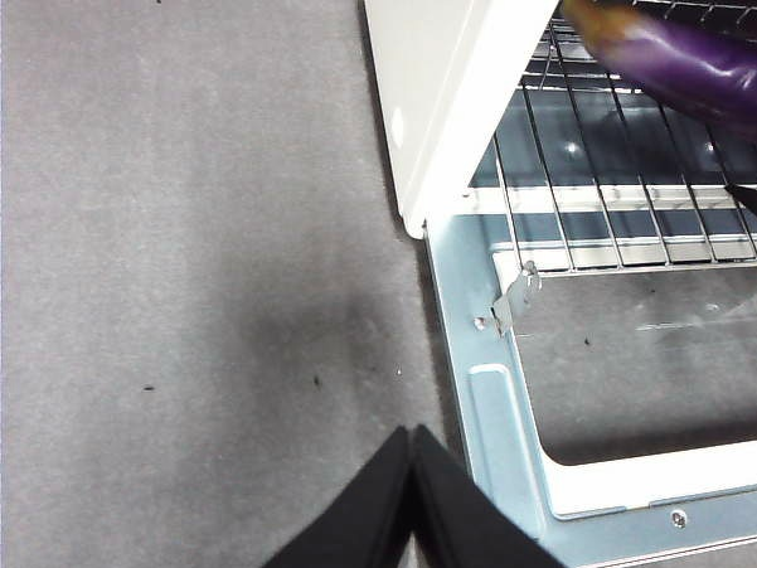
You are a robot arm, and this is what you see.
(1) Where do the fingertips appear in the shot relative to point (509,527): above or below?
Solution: above
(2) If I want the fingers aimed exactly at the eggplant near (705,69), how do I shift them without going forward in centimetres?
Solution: 11.9 cm right / 7.8 cm up
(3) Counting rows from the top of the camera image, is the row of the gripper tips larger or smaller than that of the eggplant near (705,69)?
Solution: larger
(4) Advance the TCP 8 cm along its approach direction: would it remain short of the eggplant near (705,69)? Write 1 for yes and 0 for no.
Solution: 1
